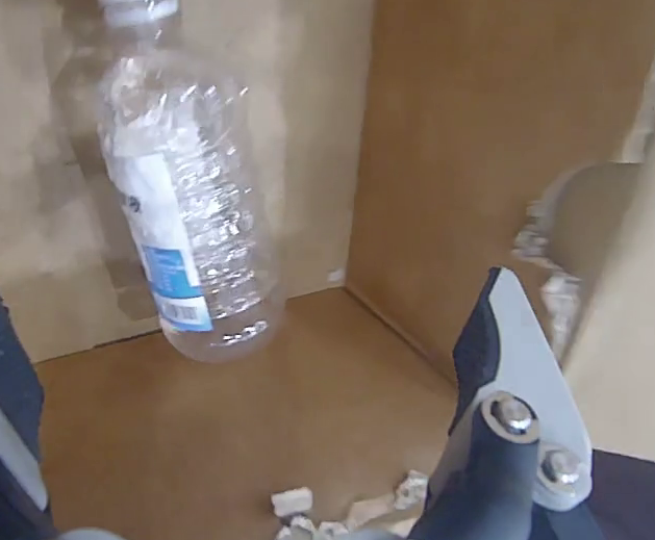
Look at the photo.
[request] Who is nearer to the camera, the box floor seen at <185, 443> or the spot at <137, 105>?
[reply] The spot at <137, 105>
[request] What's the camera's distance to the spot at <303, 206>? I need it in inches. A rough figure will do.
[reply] About 12 in
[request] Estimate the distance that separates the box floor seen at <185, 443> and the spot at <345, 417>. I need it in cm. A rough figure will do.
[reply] About 8 cm
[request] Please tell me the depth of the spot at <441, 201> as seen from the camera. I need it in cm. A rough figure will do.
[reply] About 26 cm
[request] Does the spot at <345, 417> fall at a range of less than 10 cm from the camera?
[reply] No
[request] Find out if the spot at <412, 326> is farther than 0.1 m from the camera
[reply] Yes
